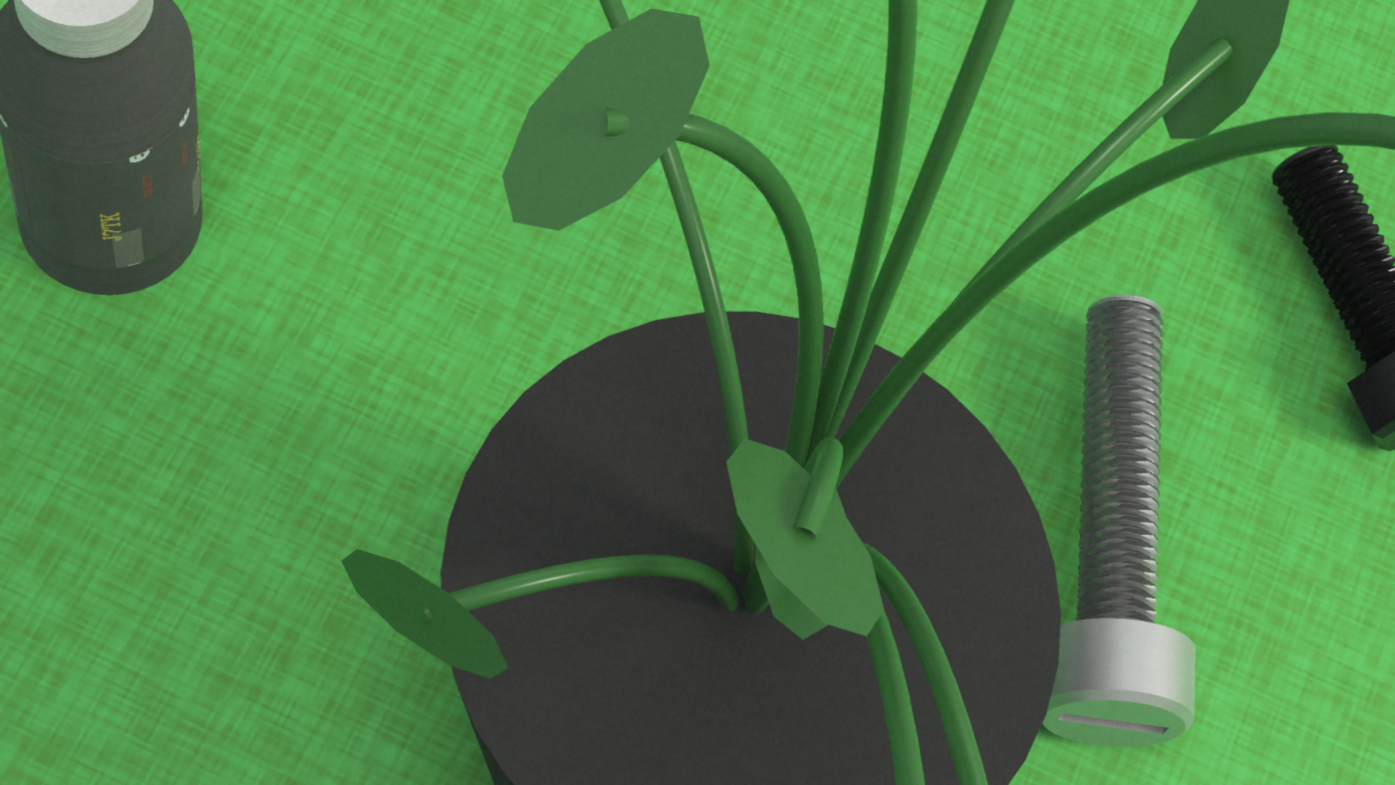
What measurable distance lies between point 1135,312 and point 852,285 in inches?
10.77

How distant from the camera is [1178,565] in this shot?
687mm

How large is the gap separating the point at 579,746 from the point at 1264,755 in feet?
0.72

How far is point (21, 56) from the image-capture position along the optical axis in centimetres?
59.7

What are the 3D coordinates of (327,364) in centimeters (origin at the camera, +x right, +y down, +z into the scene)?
(-9.3, -0.7, 67.7)

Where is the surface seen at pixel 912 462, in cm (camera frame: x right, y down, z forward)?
(4.5, 1.5, 56.1)

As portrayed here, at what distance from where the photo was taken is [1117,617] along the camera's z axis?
648 millimetres

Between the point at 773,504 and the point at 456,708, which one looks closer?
the point at 773,504

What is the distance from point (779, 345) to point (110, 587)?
184mm

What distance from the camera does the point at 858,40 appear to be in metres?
0.74

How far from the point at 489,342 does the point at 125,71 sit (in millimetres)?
129

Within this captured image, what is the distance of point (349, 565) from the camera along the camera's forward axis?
48.2cm

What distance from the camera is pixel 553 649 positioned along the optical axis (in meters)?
0.53

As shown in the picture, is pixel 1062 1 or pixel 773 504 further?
pixel 1062 1

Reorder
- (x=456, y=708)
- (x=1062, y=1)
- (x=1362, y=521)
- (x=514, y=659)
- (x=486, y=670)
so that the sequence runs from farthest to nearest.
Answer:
1. (x=1062, y=1)
2. (x=1362, y=521)
3. (x=456, y=708)
4. (x=514, y=659)
5. (x=486, y=670)

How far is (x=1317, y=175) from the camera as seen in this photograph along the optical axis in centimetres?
71.4

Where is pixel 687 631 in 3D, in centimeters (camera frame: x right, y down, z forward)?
(-0.2, 4.8, 53.9)

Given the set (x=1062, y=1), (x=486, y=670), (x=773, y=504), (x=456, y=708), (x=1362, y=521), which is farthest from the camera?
(x=1062, y=1)

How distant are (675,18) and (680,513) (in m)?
0.21

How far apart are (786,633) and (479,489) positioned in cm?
6.8

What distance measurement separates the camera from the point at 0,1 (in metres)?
0.71

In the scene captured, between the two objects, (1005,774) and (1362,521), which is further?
(1362,521)

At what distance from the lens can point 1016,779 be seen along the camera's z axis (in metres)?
0.66
